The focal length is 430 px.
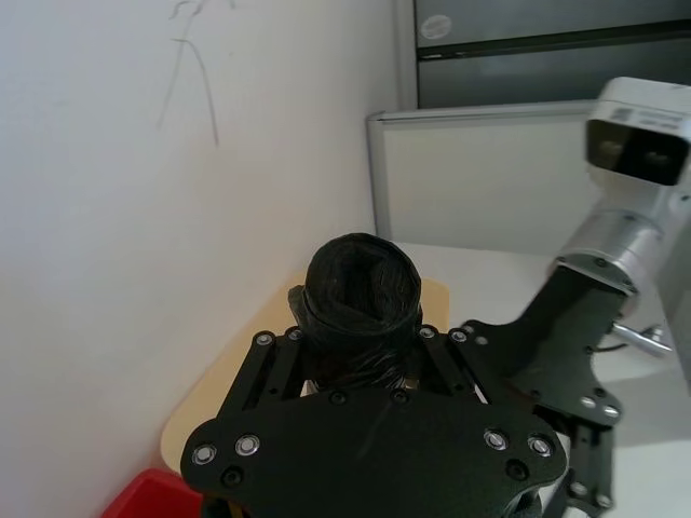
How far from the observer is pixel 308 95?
0.690 m

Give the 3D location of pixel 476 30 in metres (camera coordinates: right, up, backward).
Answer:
(0.361, 0.626, -1.147)

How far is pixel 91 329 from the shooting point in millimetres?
364

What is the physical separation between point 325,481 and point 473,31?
4.273 ft

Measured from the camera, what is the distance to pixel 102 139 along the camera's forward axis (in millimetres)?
356

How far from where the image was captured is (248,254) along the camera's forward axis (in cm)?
58.5

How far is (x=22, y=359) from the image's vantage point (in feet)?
1.018

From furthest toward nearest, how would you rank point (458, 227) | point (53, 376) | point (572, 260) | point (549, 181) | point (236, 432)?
point (458, 227), point (549, 181), point (53, 376), point (572, 260), point (236, 432)

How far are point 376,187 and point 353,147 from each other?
0.513ft

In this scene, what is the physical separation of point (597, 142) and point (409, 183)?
82.9cm

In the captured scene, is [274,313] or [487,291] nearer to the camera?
[274,313]

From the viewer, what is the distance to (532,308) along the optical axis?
0.248 m

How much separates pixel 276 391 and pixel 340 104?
0.767m

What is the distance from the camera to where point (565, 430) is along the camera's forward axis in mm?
206

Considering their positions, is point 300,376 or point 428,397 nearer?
point 428,397

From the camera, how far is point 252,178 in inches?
22.47

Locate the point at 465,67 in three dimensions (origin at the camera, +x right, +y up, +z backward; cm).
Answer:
(34.5, 54.8, -119.7)

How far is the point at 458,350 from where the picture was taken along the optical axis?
0.495ft

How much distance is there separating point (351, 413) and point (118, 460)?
1.277 feet

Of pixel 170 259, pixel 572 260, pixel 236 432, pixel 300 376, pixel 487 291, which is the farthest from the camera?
pixel 487 291

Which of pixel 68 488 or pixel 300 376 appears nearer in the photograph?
pixel 300 376

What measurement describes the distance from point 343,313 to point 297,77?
1.935 ft

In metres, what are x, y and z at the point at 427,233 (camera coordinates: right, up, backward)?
(0.207, 0.068, -1.065)
